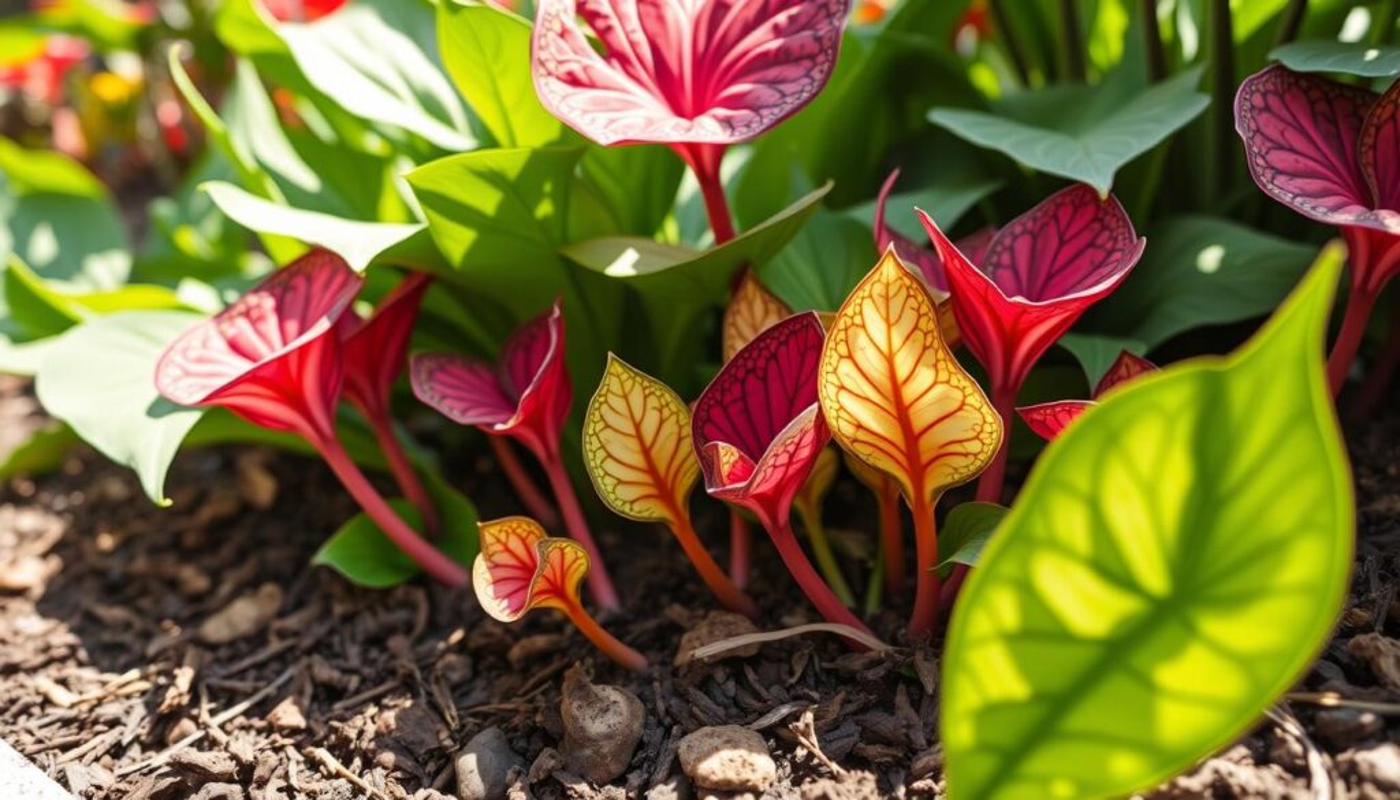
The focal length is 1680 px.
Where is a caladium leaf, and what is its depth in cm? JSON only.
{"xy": [907, 404], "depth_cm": 60.2}
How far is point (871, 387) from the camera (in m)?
0.597
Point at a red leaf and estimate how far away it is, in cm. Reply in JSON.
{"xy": [1037, 278], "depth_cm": 67.8}
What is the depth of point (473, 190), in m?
0.717
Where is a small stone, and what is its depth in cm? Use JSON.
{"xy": [598, 728], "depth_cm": 67.1}
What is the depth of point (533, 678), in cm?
73.3
